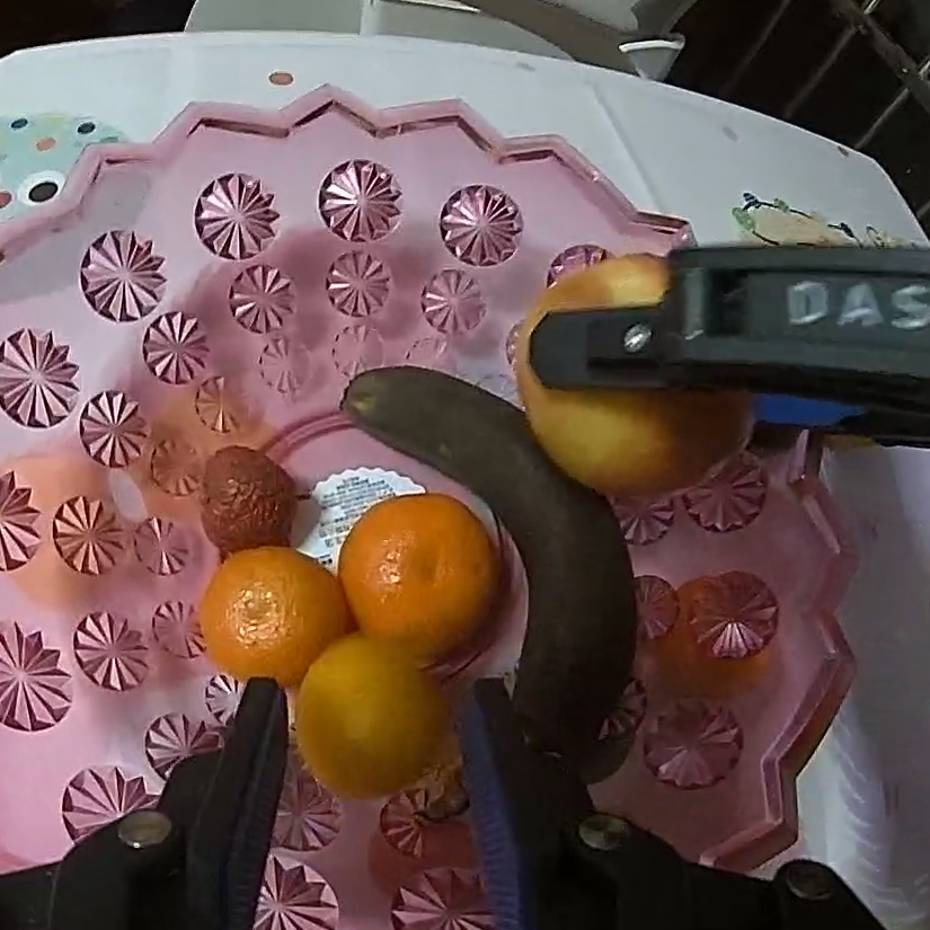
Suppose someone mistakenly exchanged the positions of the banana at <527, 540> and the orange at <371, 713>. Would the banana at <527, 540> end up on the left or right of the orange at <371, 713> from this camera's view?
left

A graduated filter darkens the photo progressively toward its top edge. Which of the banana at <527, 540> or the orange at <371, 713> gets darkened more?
the banana

